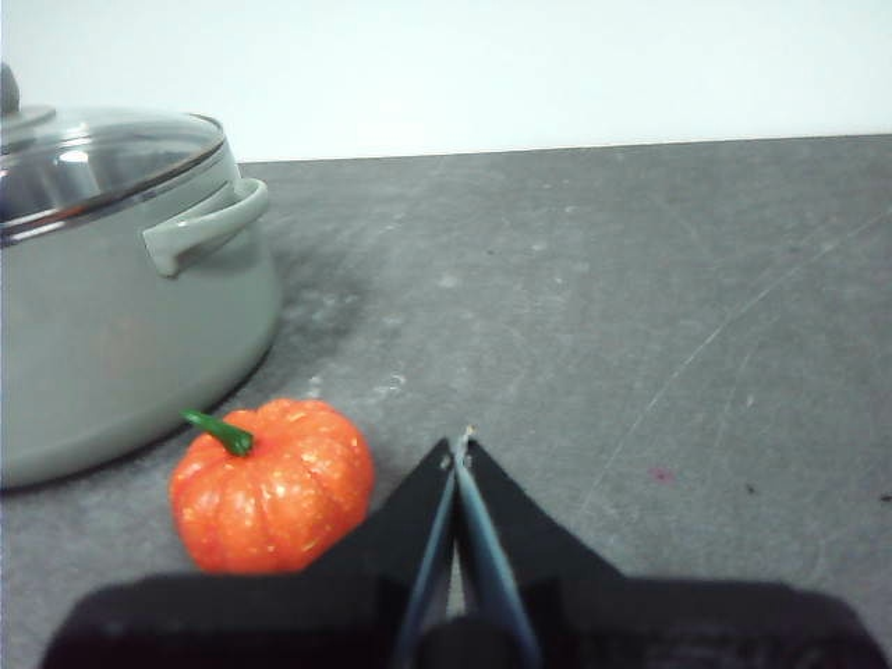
tool tip to the pumpkin along axis (cm): 8.8
the pot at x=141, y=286 forward offset from the gripper tips along the approach axis (cm): 17.5
wrist image vertical delta from the gripper's centerline to the pumpkin (cm; positive means down): 7.0
the pumpkin offset left or right of the jaws (cm; count right as positive): -7.1
